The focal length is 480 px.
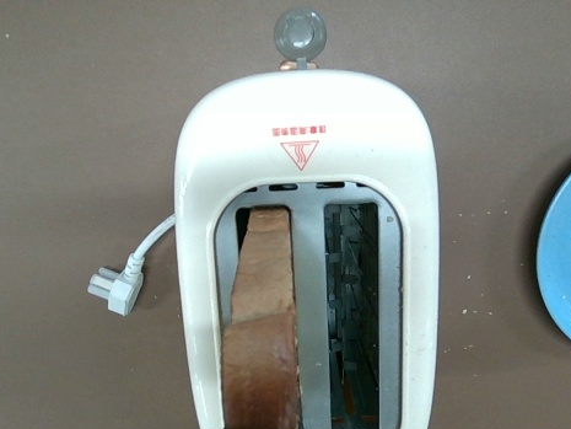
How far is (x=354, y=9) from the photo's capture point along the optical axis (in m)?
0.356

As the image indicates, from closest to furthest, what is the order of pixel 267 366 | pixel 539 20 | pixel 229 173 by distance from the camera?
pixel 267 366
pixel 229 173
pixel 539 20

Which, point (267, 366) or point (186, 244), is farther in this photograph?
point (186, 244)

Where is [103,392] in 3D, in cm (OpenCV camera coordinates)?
(-16.0, 15.7, 41.6)

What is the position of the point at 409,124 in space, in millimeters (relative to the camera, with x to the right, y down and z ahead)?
(56, -40, 215)

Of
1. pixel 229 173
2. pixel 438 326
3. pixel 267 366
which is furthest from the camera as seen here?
pixel 438 326

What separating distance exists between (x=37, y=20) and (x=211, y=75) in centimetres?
13.4

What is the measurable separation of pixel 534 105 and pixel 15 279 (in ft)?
1.451

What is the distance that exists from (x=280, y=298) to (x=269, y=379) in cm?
3.0

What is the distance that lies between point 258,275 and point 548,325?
0.342m

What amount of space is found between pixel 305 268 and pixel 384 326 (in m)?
0.050

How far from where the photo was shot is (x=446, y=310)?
1.302ft

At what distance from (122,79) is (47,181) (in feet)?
0.334

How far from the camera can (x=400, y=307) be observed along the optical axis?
0.229 metres

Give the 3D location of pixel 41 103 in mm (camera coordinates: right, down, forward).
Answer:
(-188, -85, 372)

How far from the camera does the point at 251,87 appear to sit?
216 millimetres

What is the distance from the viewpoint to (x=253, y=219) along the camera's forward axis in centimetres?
21.1

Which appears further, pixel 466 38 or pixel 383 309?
pixel 466 38

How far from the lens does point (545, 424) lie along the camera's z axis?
1.359ft

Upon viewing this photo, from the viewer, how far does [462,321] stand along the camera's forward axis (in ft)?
1.307

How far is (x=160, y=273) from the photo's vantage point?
0.394 m

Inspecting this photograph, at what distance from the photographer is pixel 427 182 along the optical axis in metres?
0.219

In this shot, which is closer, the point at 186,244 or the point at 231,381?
the point at 231,381
